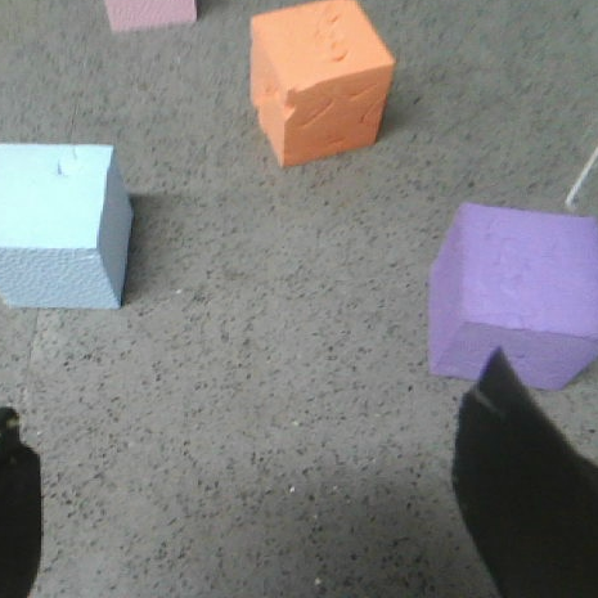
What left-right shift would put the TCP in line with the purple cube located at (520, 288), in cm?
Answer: Approximately 11 centimeters right.
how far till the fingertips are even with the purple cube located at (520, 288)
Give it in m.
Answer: 0.14 meters ahead.
